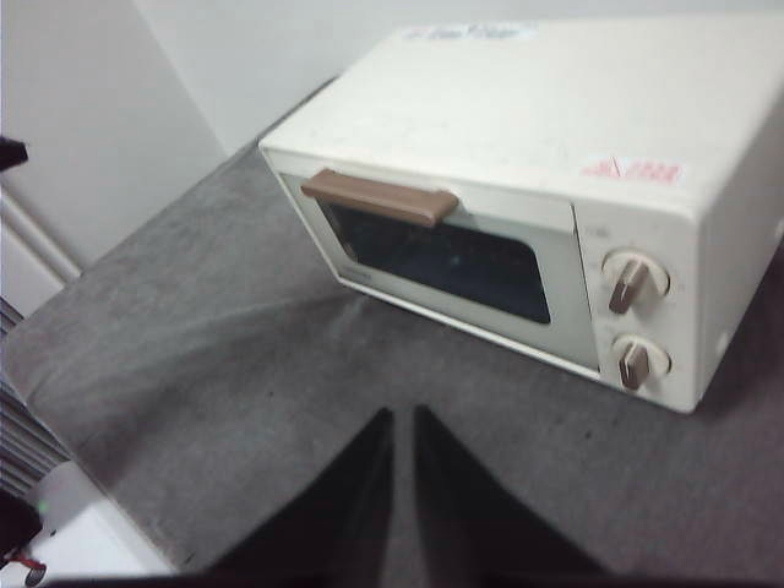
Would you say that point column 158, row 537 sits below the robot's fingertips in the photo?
yes

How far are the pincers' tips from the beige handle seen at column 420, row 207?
24.7 cm

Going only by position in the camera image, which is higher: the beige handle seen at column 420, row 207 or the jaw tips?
the beige handle seen at column 420, row 207

